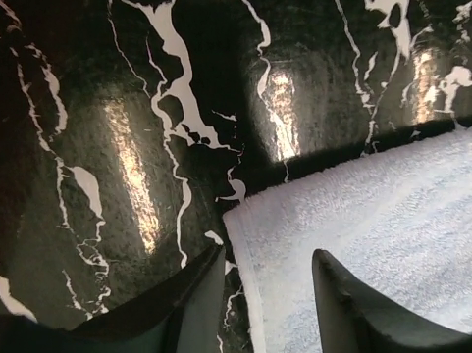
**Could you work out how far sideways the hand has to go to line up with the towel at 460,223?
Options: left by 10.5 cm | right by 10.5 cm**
right by 10.5 cm

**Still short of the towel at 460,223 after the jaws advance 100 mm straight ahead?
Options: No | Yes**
No

